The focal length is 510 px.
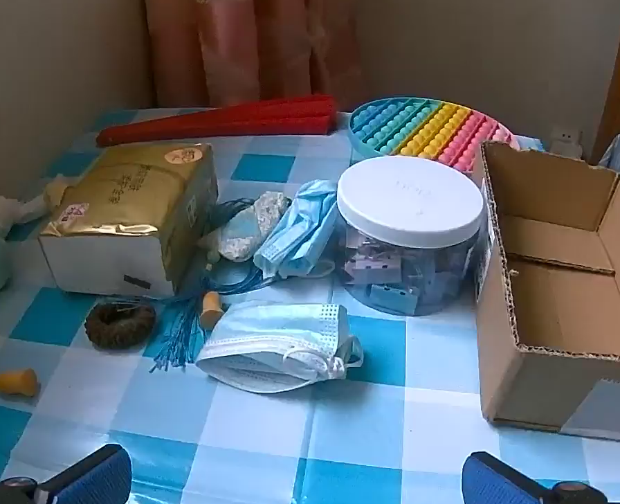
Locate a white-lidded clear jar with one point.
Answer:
(409,236)

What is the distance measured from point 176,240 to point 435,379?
0.646ft

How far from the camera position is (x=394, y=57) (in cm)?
121.7

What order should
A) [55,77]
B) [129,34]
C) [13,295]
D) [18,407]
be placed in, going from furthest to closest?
[129,34]
[55,77]
[13,295]
[18,407]

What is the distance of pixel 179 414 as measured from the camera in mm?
279

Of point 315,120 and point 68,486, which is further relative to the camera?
point 315,120

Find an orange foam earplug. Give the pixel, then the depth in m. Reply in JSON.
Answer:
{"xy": [16, 381], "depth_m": 0.280}

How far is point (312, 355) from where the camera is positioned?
27.3 cm

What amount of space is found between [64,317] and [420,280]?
0.252 meters

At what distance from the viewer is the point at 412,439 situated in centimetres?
26.7

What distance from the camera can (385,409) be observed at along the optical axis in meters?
0.283

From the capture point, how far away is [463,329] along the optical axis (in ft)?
1.102

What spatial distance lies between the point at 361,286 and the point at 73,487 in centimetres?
27.9

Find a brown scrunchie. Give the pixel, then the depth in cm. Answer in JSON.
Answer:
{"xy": [121, 325], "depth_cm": 33.0}

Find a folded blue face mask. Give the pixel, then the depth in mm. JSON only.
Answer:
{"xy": [278, 343], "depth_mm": 281}

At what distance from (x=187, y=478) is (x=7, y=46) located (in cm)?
45.0

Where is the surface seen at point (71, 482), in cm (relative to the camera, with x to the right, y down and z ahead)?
(-4.9, 4.6, 9.0)

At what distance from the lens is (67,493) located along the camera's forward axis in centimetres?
8.6

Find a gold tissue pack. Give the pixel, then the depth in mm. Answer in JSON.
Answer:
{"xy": [132, 215], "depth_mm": 334}

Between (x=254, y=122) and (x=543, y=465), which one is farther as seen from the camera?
(x=254, y=122)

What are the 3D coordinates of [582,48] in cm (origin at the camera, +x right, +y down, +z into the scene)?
(67.5, -53.6, 110.1)

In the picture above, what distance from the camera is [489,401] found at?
264mm
